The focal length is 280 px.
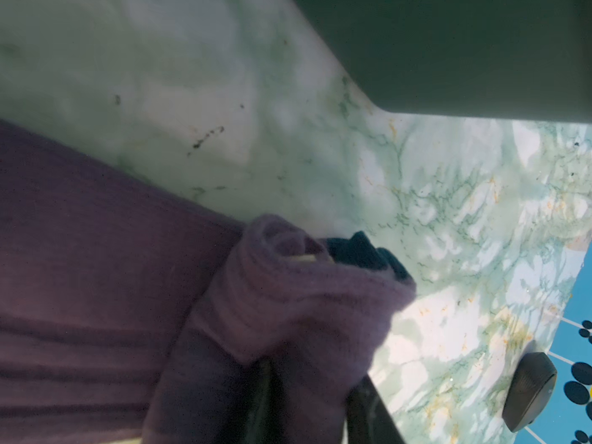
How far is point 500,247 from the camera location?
0.24m

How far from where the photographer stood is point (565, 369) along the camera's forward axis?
0.42 meters

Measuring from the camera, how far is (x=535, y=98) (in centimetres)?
6.9

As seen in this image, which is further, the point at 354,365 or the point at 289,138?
the point at 289,138

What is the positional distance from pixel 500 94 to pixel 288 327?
0.09m

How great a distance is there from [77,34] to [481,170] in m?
0.22

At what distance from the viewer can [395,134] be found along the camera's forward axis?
140 mm

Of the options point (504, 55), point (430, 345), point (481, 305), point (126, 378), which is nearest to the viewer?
point (504, 55)

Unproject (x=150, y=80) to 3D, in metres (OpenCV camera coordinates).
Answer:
(-0.042, -0.039, 0.083)

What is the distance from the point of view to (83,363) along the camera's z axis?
0.09 metres

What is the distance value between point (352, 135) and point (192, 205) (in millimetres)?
74

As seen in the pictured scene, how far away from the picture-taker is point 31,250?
75 millimetres

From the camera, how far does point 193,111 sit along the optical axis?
9.1 centimetres

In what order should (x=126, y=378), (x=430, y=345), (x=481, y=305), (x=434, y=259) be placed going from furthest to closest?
1. (x=481, y=305)
2. (x=430, y=345)
3. (x=434, y=259)
4. (x=126, y=378)

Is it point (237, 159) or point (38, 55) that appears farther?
point (237, 159)

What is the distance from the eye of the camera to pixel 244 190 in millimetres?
106

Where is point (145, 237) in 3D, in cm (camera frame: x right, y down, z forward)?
(-4.6, 0.4, 8.9)

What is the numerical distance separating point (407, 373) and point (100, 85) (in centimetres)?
22.5

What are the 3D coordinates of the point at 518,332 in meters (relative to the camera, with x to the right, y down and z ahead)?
(0.248, 0.115, 0.312)

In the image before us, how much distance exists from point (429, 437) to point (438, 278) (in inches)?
5.69

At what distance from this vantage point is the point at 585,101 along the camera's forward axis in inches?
2.39

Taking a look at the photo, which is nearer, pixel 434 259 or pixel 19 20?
pixel 19 20
